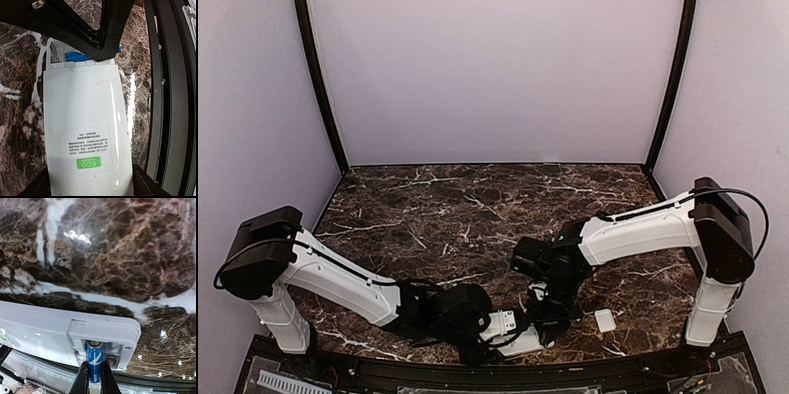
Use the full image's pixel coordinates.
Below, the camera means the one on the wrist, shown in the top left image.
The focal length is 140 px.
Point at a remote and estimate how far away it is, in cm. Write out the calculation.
Pixel: (83, 122)
Opposite edges: (44, 120), (126, 114)
Apparent span = sqrt((126 - 44)^2 + (120 - 114)^2) = 82 px
True span: about 5.4 cm
Depth = focal length * true span / apparent span = 140 * 5.4 / 82 = 9.2 cm
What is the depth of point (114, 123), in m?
0.087
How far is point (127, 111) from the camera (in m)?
0.106
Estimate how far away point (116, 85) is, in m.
0.094
